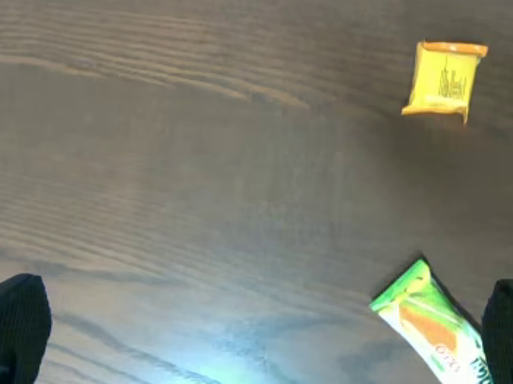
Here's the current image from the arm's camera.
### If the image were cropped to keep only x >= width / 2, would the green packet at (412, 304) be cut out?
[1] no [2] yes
1

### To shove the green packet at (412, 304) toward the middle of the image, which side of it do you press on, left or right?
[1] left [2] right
2

